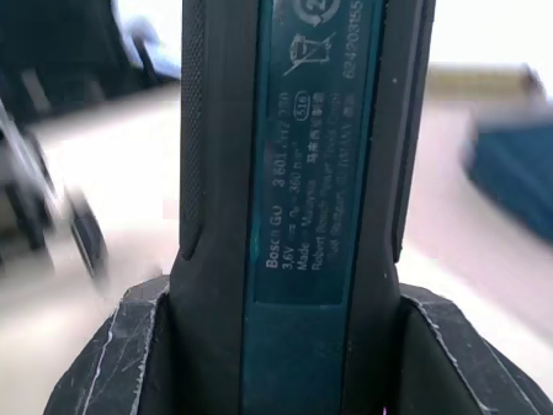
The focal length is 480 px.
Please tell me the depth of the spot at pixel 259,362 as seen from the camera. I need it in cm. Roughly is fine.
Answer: 7
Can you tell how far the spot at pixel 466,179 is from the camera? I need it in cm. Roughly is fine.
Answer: 54
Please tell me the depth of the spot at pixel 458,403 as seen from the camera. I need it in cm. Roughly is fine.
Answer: 6
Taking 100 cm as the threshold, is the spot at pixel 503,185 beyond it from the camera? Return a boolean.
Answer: False
